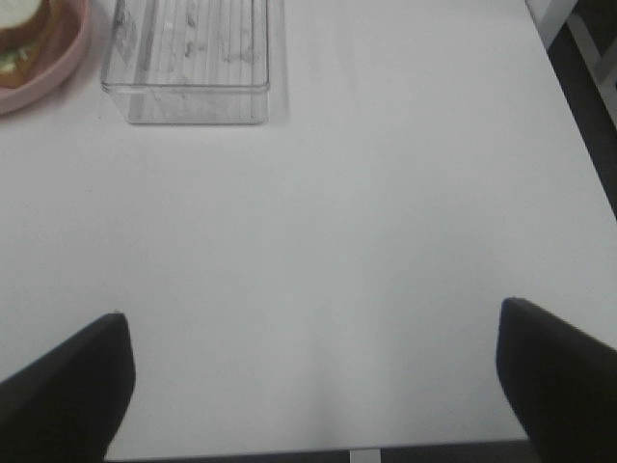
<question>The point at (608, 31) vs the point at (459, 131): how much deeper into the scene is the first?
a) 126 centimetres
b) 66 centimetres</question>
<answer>a</answer>
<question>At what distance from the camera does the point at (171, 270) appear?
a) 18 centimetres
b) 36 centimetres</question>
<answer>b</answer>
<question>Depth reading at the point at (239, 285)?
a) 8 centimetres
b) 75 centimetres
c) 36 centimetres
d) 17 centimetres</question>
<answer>c</answer>
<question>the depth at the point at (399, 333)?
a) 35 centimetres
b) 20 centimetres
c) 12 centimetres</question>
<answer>a</answer>
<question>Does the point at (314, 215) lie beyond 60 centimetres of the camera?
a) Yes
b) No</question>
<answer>b</answer>
